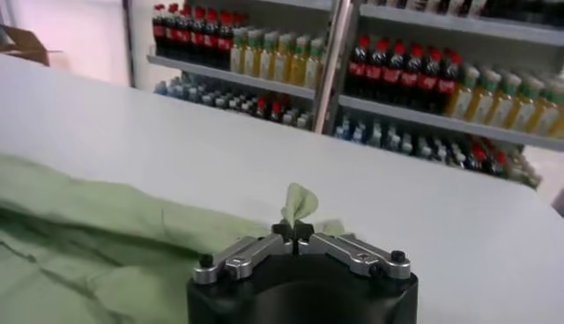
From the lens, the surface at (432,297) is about 0.28 m away.
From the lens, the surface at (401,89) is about 1.19 m away.
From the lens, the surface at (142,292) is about 0.24 m away.
